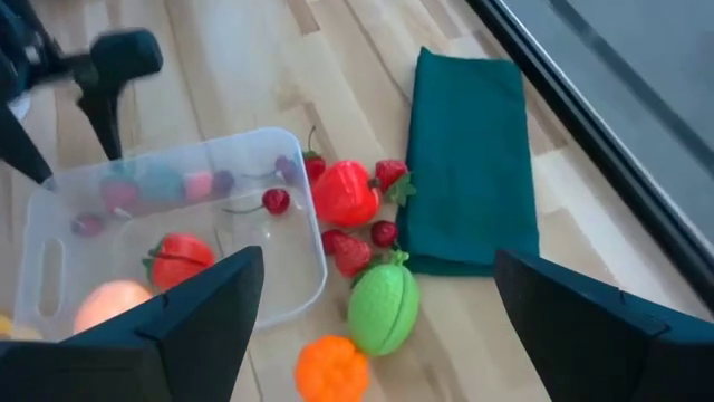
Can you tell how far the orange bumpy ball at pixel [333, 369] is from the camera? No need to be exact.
In camera coordinates, the orange bumpy ball at pixel [333, 369] has a depth of 249 millimeters.
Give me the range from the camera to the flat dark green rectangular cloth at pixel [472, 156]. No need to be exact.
The estimated depth of the flat dark green rectangular cloth at pixel [472, 156] from the camera is 348 millimeters.
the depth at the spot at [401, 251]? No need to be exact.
In camera coordinates, the spot at [401, 251] has a depth of 300 millimeters.
